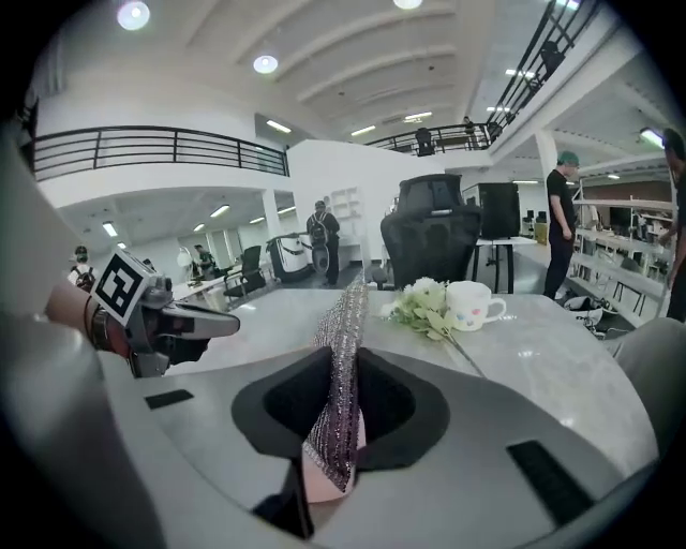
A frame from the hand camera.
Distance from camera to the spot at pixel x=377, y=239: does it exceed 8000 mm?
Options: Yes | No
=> No
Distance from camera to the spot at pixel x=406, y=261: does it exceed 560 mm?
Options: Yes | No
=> Yes
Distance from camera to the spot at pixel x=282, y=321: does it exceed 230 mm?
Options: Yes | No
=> Yes
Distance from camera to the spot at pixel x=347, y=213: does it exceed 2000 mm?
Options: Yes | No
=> Yes
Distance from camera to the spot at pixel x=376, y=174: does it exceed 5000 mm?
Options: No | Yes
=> No
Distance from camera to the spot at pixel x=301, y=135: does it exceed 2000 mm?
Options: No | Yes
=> Yes
